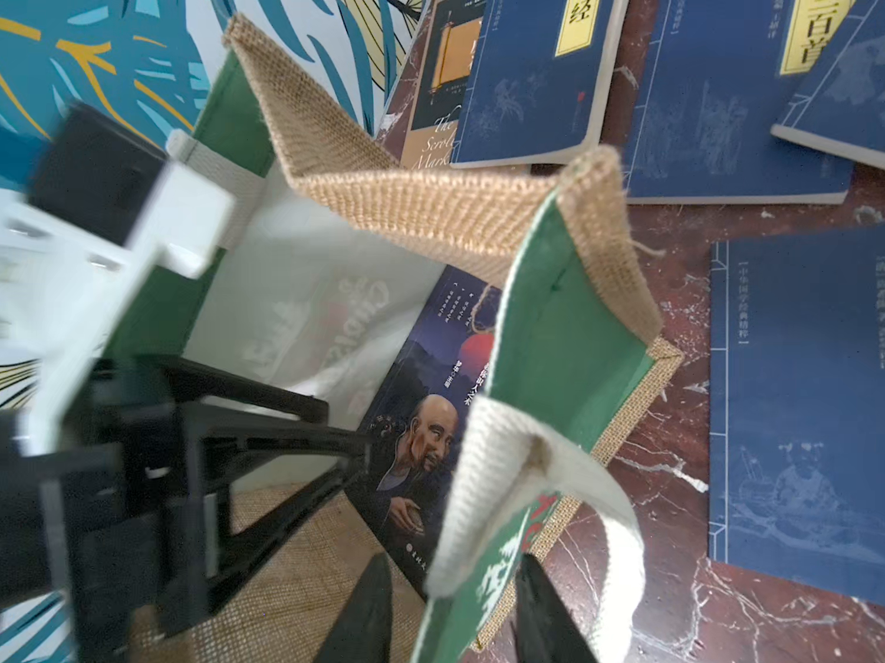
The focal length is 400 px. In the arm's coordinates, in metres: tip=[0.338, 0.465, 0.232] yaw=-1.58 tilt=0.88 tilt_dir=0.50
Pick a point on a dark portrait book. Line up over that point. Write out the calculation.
Dark portrait book: at (427, 429)
Where the gripper would land: (608, 506)
Offset right in the picture ≈ -0.123 m
Offset up in the picture ≈ 0.050 m
Picture right, in the arm's axes = (cos(yaw), sin(yaw)) = (cos(-1.58), sin(-1.58)) = (-0.009, -1.000)
Picture up, in the arm's axes = (-sin(yaw), cos(yaw)) = (1.000, -0.009)
Move = offset right × picture right + offset up × picture up = -0.123 × (-0.009, -1.000) + 0.050 × (1.000, -0.009) = (0.051, 0.123) m
Target = tip + move = (0.338, 0.465) + (0.051, 0.123) = (0.389, 0.588) m
Distance to move = √(0.051² + 0.123²) = 0.133 m
Lined up to begin with (within 0.02 m)? 0.133 ≥ 0.02, so no
